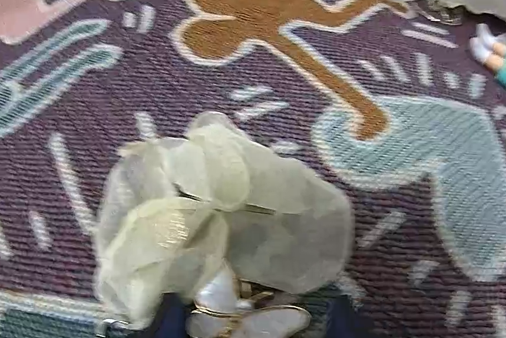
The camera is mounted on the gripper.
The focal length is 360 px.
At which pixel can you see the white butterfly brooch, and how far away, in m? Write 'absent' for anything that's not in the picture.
(248, 330), 0.119 m
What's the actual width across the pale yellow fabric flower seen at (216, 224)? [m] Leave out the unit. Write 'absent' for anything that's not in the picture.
0.095
